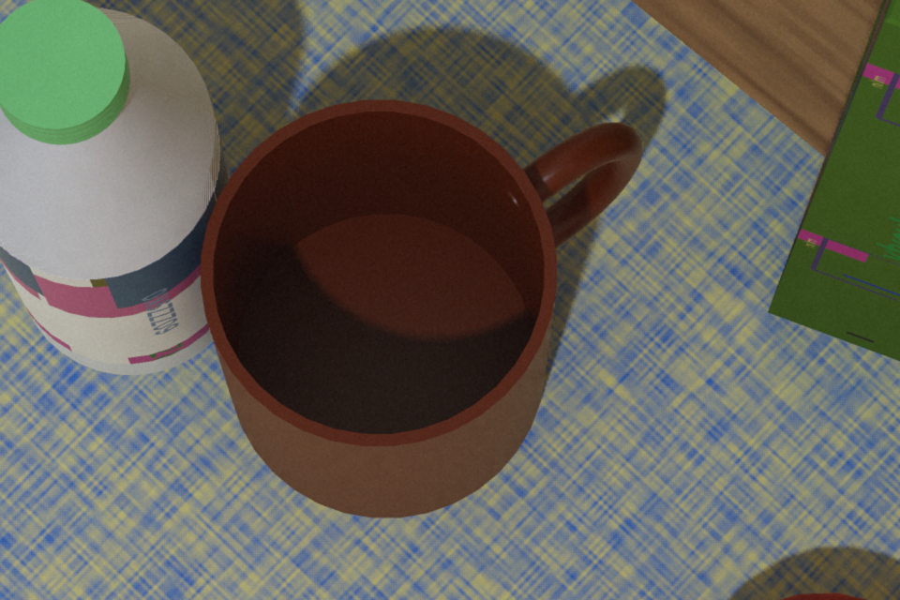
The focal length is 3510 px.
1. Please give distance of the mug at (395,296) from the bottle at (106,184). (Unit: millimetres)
162
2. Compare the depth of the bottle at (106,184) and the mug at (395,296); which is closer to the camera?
bottle
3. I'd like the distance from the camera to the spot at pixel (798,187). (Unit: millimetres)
949
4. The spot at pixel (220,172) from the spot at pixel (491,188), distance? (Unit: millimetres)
74
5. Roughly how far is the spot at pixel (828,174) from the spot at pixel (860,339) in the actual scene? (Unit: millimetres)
140
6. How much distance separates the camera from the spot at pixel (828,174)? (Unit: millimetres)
799
